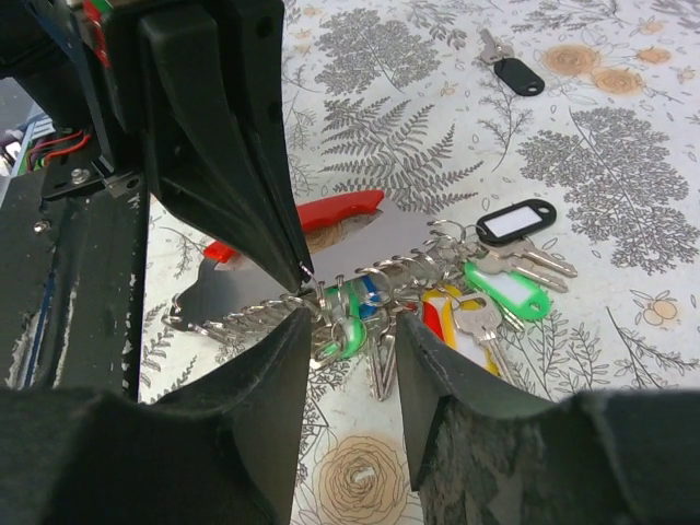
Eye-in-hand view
If you measured straight from the point at column 500, row 483 to the point at column 288, row 467 with a ruler, what would you get? No need to be exact.
=> Around 6 cm
How far off is the point at column 105, row 373 from whoever took this picture? No need to be exact.
=> Around 24 cm
the point at column 235, row 63 vs the point at column 595, row 183, which is further away
=> The point at column 595, row 183
Distance of the point at column 288, row 467 from the lens? No need to be exact.
=> Around 10 cm
Which is more close to camera, the point at column 500, row 483 or the point at column 322, row 273?
=> The point at column 500, row 483
Estimate depth: the point at column 506, row 486. No need to be exact.
=> Around 5 cm
Determine the distance from the point at column 322, row 273 to the point at column 595, row 183. No need to be exact.
=> Around 17 cm
